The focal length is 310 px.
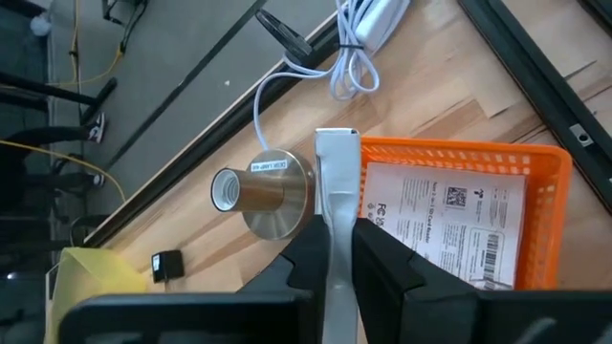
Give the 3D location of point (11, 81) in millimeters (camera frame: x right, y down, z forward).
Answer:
(-2830, -878, 2912)

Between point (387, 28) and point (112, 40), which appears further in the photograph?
point (112, 40)

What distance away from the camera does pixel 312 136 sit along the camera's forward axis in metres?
0.337

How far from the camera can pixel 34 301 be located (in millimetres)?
3504

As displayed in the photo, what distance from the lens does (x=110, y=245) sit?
60.7cm

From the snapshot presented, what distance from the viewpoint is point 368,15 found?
0.277 m

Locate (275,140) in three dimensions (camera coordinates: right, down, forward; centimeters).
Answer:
(-4.1, -4.0, 36.9)

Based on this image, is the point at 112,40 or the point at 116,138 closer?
the point at 116,138

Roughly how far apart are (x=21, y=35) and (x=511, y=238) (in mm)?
5008

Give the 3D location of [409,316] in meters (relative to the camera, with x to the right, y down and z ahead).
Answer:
(0.018, 0.026, 0.056)

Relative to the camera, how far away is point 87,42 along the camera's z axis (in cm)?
343.0

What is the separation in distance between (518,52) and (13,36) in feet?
16.234

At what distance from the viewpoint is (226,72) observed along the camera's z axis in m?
1.945

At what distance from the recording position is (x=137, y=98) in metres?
2.678

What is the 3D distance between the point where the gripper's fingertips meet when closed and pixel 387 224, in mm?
169

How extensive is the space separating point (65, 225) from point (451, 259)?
4032 millimetres

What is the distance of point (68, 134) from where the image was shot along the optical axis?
3042 millimetres

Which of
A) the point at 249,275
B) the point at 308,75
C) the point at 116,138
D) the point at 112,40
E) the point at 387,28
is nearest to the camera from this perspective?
the point at 387,28

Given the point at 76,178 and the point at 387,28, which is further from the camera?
the point at 76,178

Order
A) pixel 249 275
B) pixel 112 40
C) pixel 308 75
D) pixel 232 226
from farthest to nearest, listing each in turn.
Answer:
pixel 112 40 → pixel 232 226 → pixel 249 275 → pixel 308 75

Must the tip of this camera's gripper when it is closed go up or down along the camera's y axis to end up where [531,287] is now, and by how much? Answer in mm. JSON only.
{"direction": "down", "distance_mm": 56}

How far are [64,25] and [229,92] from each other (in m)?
3.271

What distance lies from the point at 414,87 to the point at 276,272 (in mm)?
252

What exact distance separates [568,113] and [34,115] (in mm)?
4883

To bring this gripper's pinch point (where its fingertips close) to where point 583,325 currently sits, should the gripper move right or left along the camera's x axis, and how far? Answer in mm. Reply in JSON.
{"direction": "right", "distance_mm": 22}

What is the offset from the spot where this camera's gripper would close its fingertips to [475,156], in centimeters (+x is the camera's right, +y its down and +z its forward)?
(9.7, -3.0, 9.2)

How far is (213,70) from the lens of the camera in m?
2.036
